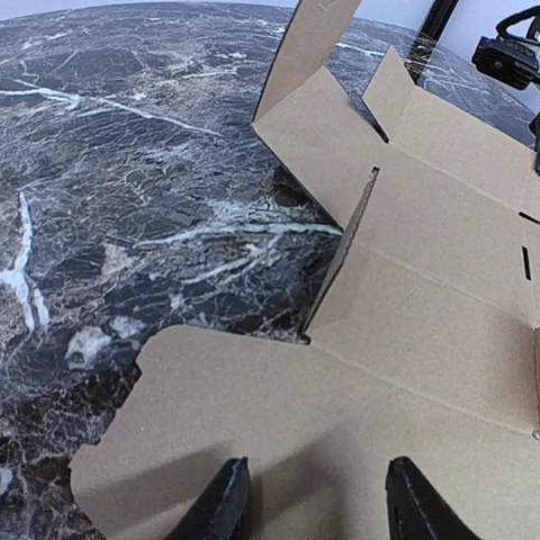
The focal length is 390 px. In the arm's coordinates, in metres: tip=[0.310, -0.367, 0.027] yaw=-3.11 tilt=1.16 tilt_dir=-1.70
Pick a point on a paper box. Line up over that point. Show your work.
Paper box: pixel (464, 323)
Where the gripper would land: (307, 484)
Offset right in the image ≈ 0.072 m
Offset up in the image ≈ 0.069 m
Image right, in the arm's axes = (cos(yaw), sin(yaw)) = (cos(-3.11), sin(-3.11)) = (-1.000, -0.032)
Image up, in the arm's axes = (-sin(yaw), cos(yaw)) = (0.032, -1.000)
Move = offset right × image right + offset up × image up = 0.072 × (-1.000, -0.032) + 0.069 × (0.032, -1.000) = (-0.070, -0.071) m
Target = tip + move = (0.310, -0.367) + (-0.070, -0.071) = (0.240, -0.438) m
Length of the move = √((-0.070)² + (-0.071)²) = 0.100 m
Lined up before moving (within 0.02 m)? 0.100 ≥ 0.02, so no
